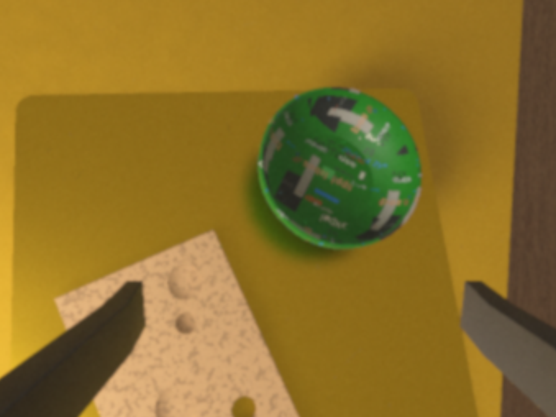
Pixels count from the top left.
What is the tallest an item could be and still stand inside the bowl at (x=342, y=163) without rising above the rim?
around 4.6 centimetres
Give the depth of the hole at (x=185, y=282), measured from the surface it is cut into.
around 0.4 centimetres
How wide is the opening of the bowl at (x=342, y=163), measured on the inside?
around 14.4 centimetres
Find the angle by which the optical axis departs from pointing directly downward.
around 17°
